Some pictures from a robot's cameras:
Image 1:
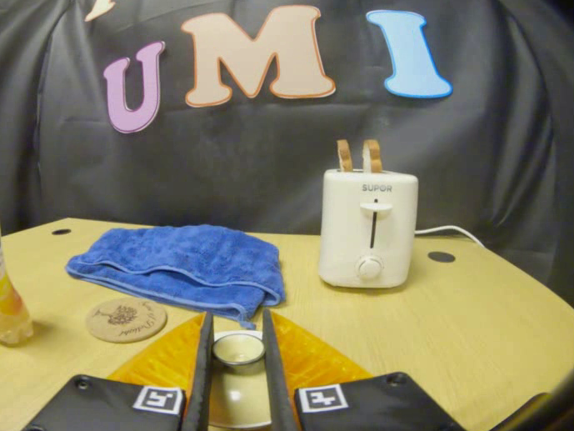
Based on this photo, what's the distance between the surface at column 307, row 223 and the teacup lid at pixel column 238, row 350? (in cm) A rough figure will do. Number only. 56
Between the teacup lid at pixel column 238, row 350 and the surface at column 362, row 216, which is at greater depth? surface at column 362, row 216
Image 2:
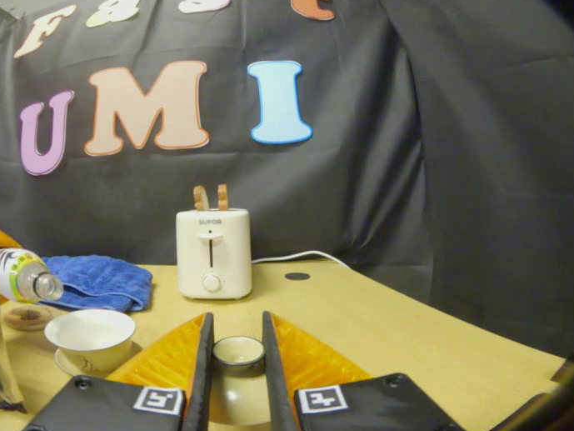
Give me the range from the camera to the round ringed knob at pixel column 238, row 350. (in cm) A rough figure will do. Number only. 12
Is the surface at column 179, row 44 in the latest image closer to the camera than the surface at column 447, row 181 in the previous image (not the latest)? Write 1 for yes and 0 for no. 0
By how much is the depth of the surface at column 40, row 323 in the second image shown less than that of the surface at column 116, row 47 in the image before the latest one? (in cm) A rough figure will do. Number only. 40
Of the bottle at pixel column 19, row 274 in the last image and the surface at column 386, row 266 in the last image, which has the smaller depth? bottle at pixel column 19, row 274 in the last image
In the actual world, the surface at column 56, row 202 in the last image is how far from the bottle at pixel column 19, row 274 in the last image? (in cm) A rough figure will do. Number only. 67
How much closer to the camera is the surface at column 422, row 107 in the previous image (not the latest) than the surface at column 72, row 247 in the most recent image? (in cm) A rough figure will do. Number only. 11
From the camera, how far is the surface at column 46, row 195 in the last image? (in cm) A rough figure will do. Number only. 60
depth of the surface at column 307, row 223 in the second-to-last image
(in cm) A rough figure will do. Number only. 67
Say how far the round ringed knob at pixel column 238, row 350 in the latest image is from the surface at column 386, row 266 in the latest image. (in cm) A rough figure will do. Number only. 76
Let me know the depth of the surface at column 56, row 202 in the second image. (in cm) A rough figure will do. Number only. 62
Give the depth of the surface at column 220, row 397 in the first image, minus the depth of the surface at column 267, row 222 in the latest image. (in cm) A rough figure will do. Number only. -64
